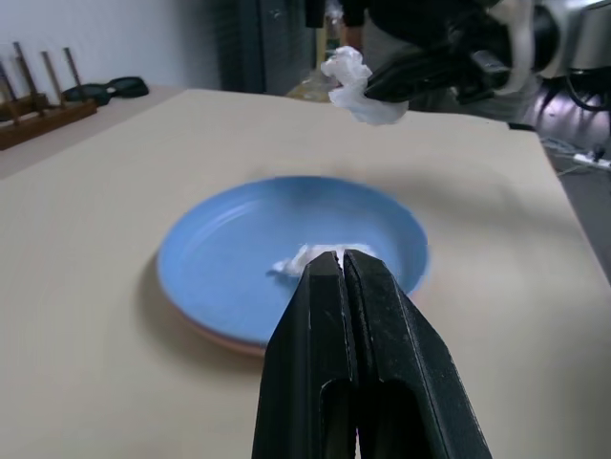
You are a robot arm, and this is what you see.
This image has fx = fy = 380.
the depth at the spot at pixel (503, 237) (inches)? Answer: ~12.9 in.
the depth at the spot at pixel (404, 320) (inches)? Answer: ~2.7 in.
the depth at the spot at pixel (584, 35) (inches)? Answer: ~11.3 in.
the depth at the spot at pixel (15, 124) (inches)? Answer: ~20.6 in.
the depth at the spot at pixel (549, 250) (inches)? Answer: ~12.4 in.
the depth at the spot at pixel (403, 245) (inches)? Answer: ~11.5 in.
